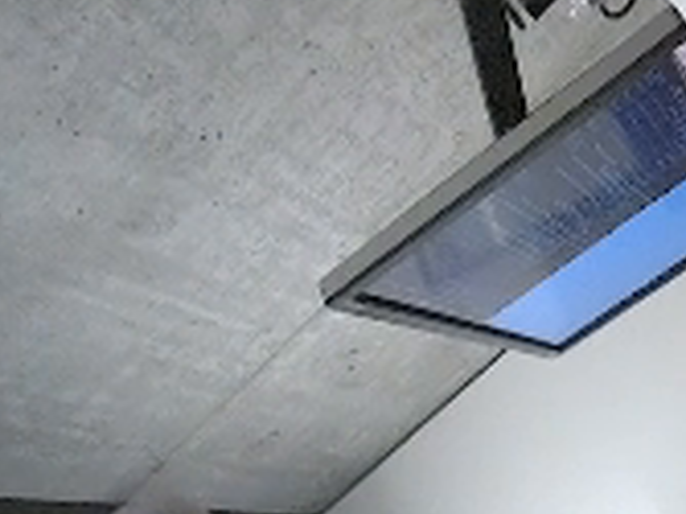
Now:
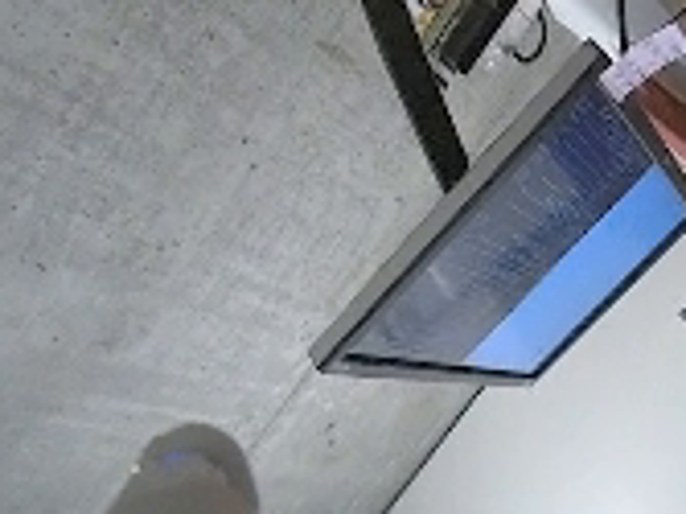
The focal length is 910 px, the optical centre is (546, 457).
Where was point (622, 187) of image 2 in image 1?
[684, 170]
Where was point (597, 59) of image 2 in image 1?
[677, 30]
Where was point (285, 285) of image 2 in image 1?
[326, 200]
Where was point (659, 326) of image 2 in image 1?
out of view
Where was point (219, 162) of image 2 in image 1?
[276, 61]
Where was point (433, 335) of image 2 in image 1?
[457, 289]
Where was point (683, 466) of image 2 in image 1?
out of view
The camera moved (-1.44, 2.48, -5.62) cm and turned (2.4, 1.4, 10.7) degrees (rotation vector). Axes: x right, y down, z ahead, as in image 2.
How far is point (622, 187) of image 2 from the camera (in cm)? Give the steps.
Same point in image 1: (684, 170)
Lens distortion: small, but non-square pixels can throw off triangulation
Depth by eye ≈ 105.8 cm
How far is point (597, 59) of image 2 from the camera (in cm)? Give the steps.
Same point in image 1: (677, 30)
Lens distortion: small, but non-square pixels can throw off triangulation
Depth by eye ≈ 77.0 cm
